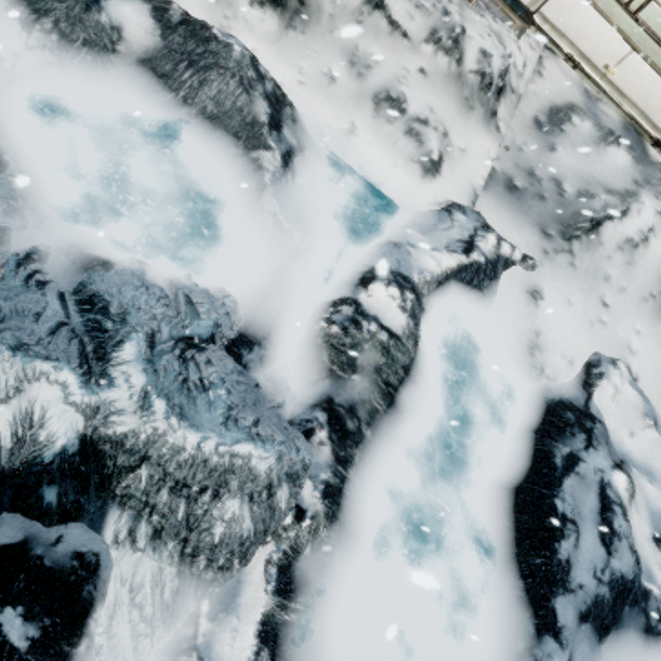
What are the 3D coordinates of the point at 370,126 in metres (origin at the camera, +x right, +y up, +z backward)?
(0.52, 2.64, -7.17)

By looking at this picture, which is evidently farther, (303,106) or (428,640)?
(303,106)

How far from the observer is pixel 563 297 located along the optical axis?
777 centimetres

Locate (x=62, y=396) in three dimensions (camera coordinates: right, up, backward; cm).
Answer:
(-158, -35, -386)

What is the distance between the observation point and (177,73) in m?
5.80

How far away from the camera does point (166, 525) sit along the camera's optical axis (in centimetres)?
411

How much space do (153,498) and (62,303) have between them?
1.49m

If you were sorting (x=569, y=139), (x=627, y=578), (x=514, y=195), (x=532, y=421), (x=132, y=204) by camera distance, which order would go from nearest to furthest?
(x=132, y=204) → (x=627, y=578) → (x=532, y=421) → (x=514, y=195) → (x=569, y=139)

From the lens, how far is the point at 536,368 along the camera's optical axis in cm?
705

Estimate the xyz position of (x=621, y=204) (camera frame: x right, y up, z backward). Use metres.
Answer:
(4.54, 1.95, -8.38)

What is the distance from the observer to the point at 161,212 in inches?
220

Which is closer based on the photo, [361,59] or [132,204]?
[132,204]

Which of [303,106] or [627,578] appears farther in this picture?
[303,106]

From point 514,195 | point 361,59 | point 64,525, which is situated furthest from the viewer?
point 514,195

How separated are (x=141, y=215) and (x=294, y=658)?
371cm

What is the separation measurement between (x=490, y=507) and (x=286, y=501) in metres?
2.40

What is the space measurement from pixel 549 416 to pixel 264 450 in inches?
149

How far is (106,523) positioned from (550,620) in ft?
12.7

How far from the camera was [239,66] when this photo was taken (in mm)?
5817

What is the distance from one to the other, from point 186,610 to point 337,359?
2.17 meters

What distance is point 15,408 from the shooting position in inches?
147

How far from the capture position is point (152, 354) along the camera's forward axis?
4.26 meters

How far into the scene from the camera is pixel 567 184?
8.37 m
